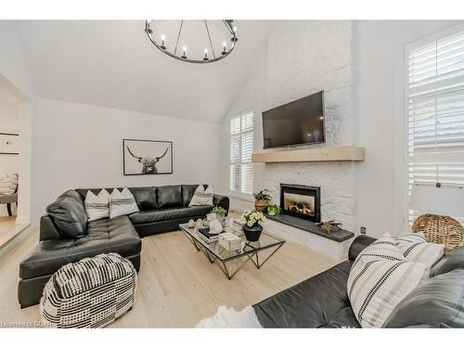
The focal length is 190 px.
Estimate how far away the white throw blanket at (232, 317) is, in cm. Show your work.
Edges: (195, 326), (262, 326)
Physical span ≈ 28.5 cm
Span in the image = 262 - 195 = 67 px
Distance = focal length * physical span / span in the image = 190 * 28.5 / 67 = 80.8 cm
